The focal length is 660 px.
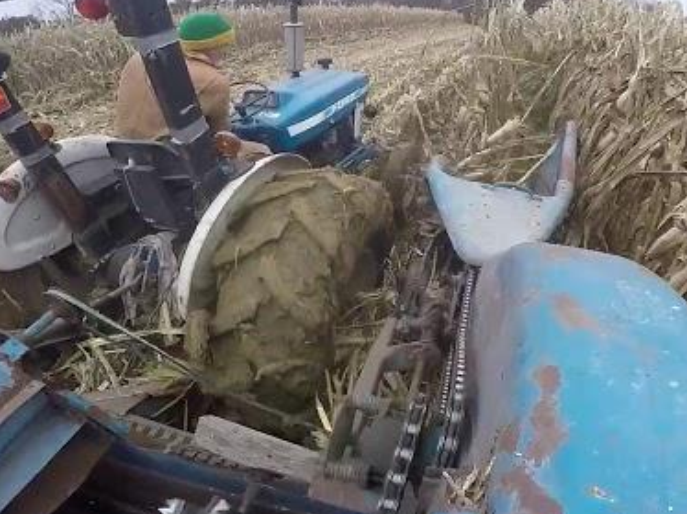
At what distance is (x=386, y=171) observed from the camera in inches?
142

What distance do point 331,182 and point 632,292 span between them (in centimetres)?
131

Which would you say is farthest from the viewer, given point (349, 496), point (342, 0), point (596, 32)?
point (342, 0)

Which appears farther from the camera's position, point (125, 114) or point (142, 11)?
point (125, 114)

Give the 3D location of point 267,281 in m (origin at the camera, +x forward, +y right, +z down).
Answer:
(2.03, -0.23, 0.08)

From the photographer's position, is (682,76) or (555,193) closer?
(555,193)

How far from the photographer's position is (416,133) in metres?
4.77

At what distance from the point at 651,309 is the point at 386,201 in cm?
151

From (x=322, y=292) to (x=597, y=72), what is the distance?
7.93 feet

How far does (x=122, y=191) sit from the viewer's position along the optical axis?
124 inches

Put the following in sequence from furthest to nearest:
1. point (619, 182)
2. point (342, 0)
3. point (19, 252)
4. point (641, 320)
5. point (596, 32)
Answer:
point (342, 0) > point (596, 32) > point (19, 252) > point (619, 182) > point (641, 320)

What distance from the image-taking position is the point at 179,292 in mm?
2129

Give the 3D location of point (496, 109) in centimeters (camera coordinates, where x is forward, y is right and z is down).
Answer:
(426, 100, -96)

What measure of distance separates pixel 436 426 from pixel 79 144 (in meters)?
2.16

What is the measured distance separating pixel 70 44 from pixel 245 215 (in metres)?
11.6

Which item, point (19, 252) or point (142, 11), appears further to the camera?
point (19, 252)

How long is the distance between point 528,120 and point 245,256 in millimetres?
2685

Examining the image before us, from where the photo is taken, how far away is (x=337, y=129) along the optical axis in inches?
170

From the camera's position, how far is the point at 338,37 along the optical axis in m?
20.1

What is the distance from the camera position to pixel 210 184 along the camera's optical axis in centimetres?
249

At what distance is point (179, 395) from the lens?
2.50 m

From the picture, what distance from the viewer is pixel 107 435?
5.89 ft

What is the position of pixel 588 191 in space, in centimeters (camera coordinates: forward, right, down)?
(252, 96, -26)
